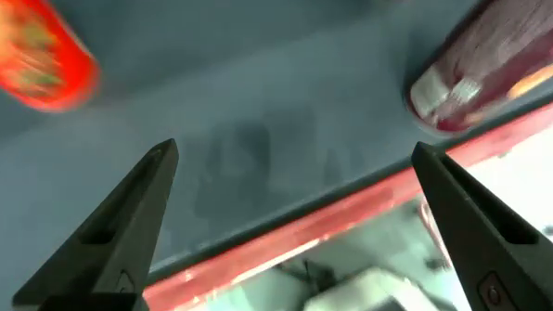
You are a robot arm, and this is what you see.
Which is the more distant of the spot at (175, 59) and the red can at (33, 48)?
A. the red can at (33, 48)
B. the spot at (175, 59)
B. the spot at (175, 59)
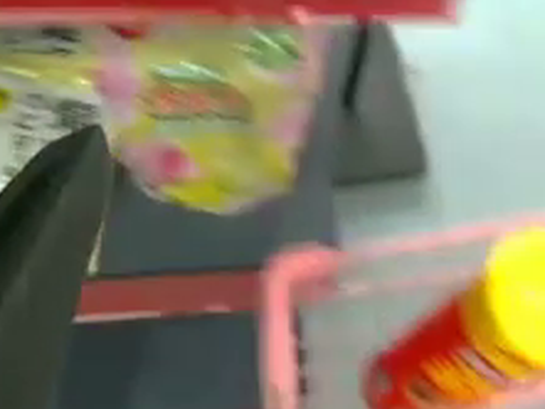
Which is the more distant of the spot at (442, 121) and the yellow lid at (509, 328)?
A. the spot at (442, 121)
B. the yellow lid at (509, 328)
A. the spot at (442, 121)
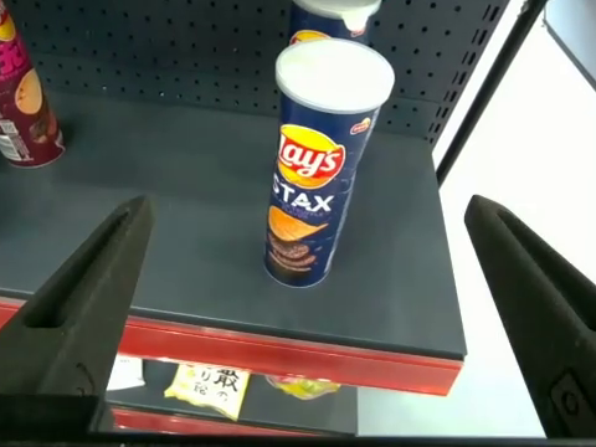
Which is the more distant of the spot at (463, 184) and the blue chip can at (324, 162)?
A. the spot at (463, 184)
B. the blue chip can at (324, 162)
A. the spot at (463, 184)
